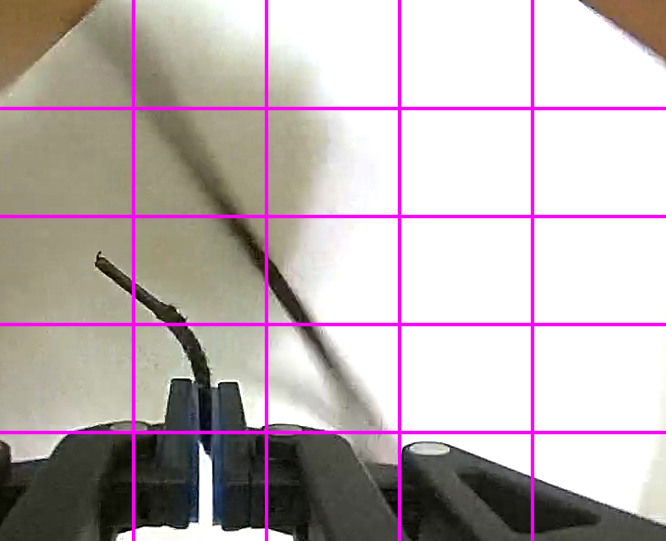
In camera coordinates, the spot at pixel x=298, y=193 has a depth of 219 millimetres.
